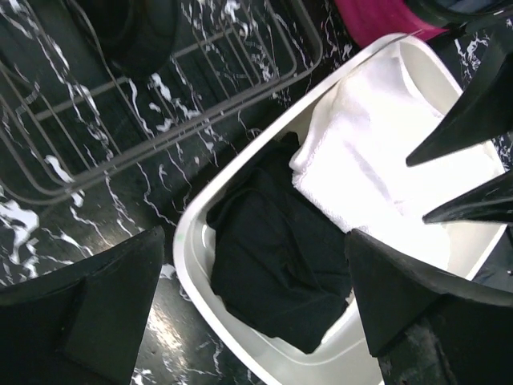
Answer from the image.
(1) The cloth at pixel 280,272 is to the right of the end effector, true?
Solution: Yes.
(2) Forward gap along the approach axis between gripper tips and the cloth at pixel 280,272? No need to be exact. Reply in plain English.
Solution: The gripper's remaining advance to be level with the cloth at pixel 280,272 is 0.06 m.
